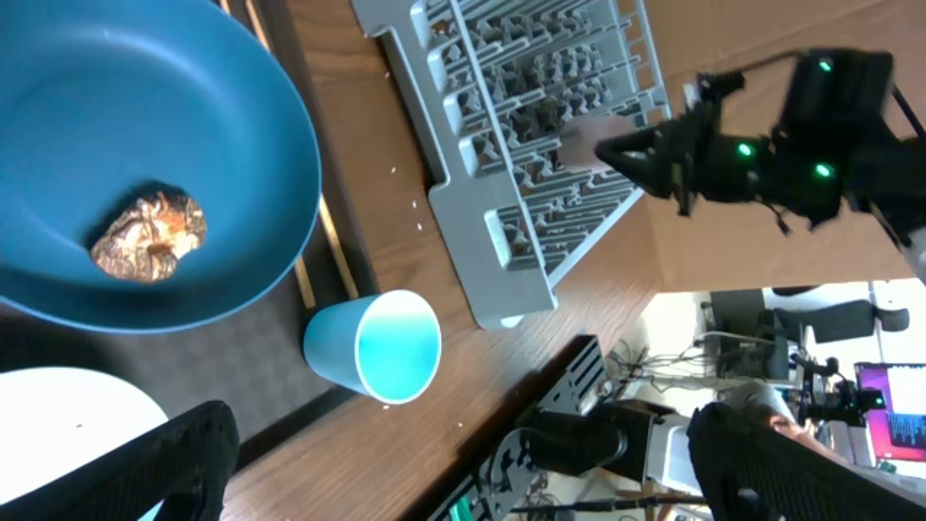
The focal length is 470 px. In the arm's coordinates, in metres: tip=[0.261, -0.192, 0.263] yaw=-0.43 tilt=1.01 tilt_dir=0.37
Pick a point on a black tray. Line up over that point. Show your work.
Black tray: pixel (233, 362)
Where the gripper would land: (118, 374)
Gap right in the image ~ 0.065 m
Gap up in the image ~ 0.007 m
Image right, in the arm's axes = (cos(yaw), sin(yaw)) = (cos(-0.43), sin(-0.43)) = (0.909, -0.417)
Image up, in the arm's axes = (-sin(yaw), cos(yaw)) = (0.417, 0.909)
Move = gap right * image right + gap up * image up = 0.065 * (0.909, -0.417) + 0.007 * (0.417, 0.909) = (0.062, -0.021) m
Target = tip + move = (0.261, -0.192) + (0.062, -0.021) = (0.323, -0.213) m
Distance to move = sqrt(0.062**2 + (-0.021)**2) = 0.065 m
Lined up before the move (within 0.02 m)? 0.065 >= 0.02, so no
